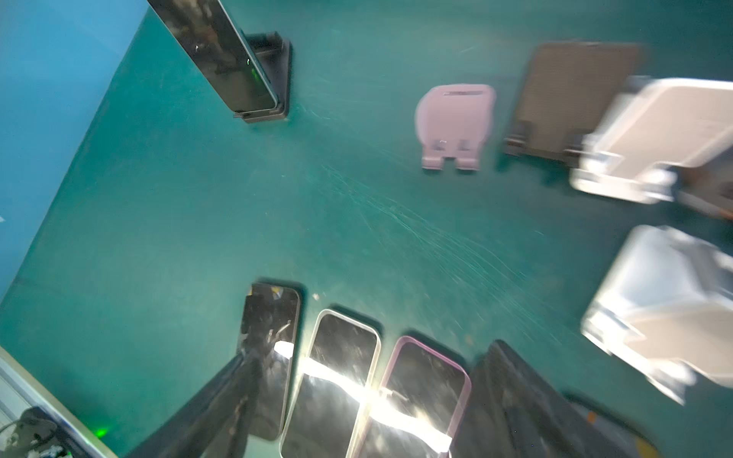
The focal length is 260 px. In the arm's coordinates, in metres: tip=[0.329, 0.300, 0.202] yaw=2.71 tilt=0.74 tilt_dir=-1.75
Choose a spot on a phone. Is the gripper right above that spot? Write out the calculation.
Phone: pixel (337, 368)
Going straight down, the gripper lands at: (405, 306)
Gap right in the picture ≈ -0.075 m
Gap up in the picture ≈ -0.060 m
Picture right, in the arm's axes = (cos(yaw), sin(yaw)) = (cos(2.71), sin(2.71)) = (-0.908, 0.418)
Picture up, in the arm's axes = (-sin(yaw), cos(yaw)) = (-0.418, -0.908)
Move = gap right × picture right + gap up × picture up = -0.075 × (-0.908, 0.418) + (-0.060) × (-0.418, -0.908) = (0.093, 0.023) m
Goal = tip + move = (0.329, 0.300) + (0.093, 0.023) = (0.422, 0.323) m
Length of the move = √(0.093² + 0.023²) = 0.096 m
Lined up (within 0.02 m)? 0.096 ≥ 0.02, so no
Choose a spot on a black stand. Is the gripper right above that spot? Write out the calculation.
Black stand: pixel (271, 48)
Going straight down, the gripper lands at: (405, 306)
Gap right in the picture ≈ -0.175 m
Gap up in the picture ≈ 0.323 m
Picture right, in the arm's axes = (cos(yaw), sin(yaw)) = (cos(2.71), sin(2.71)) = (-0.908, 0.418)
Picture up, in the arm's axes = (-sin(yaw), cos(yaw)) = (-0.418, -0.908)
Move = gap right × picture right + gap up × picture up = -0.175 × (-0.908, 0.418) + 0.323 × (-0.418, -0.908) = (0.024, -0.366) m
Goal = tip + move = (0.329, 0.300) + (0.024, -0.366) = (0.353, -0.066) m
Length of the move = √(0.024² + (-0.366)²) = 0.367 m
Lined up (within 0.02 m)? 0.367 ≥ 0.02, so no
